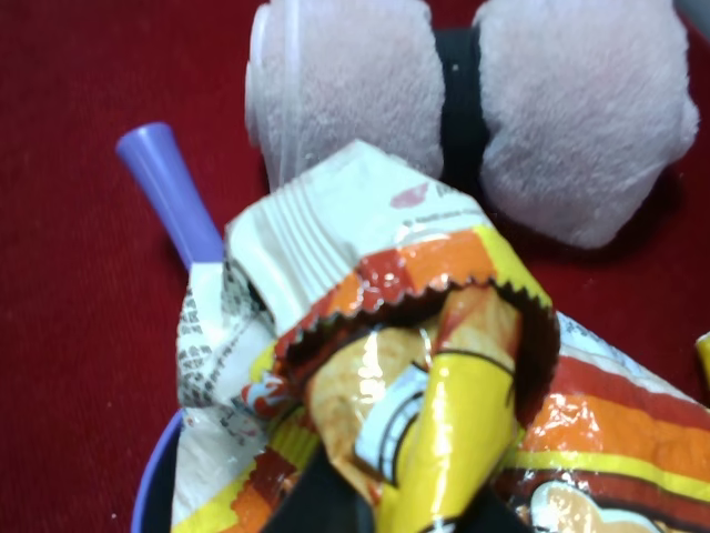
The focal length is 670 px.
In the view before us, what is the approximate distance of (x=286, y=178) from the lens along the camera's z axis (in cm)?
27.3

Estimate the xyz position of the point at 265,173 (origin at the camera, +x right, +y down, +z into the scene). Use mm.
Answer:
(-42, -47, 322)

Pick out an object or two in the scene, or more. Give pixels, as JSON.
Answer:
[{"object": "crumpled bag", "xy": [444, 332]}]

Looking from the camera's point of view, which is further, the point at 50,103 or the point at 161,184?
the point at 50,103

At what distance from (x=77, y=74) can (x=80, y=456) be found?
19.3 centimetres

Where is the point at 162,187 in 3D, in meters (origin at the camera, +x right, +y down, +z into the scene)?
(-0.074, -0.033, 0.262)

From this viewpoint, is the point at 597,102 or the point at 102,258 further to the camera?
the point at 102,258

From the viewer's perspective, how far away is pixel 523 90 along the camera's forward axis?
25.5 cm

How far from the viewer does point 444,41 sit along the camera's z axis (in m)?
0.266

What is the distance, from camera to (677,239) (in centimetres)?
30.5

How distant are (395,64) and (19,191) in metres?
0.192

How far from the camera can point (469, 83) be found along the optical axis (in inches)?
10.33

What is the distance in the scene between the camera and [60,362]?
0.288 meters

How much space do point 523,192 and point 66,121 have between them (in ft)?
0.739

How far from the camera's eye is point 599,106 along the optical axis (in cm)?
25.3

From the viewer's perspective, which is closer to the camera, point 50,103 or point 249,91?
point 249,91

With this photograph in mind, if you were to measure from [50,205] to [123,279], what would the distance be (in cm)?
5.4

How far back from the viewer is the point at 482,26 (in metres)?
0.267
